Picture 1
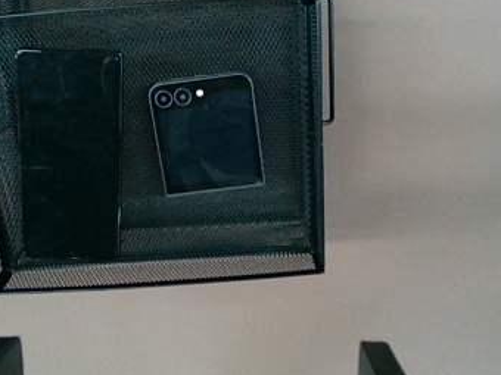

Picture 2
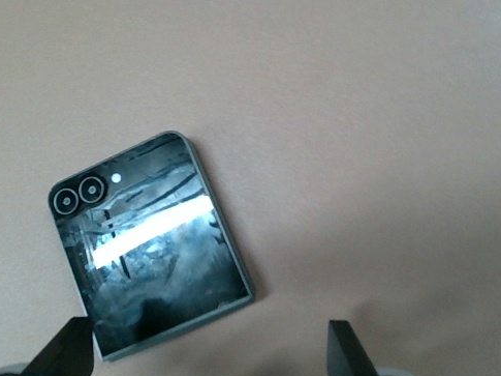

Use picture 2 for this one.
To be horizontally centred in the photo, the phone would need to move right.
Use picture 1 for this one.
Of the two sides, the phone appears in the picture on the left.
